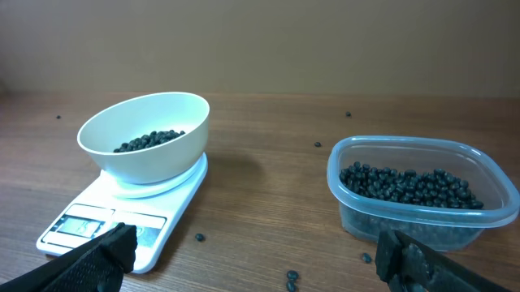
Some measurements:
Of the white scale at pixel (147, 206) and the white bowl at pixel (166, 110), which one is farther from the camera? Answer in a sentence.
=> Depth comparison of the white bowl at pixel (166, 110) and the white scale at pixel (147, 206): the farther is the white bowl.
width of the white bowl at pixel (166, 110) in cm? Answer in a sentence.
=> The width across the white bowl at pixel (166, 110) works out to 13.5 cm.
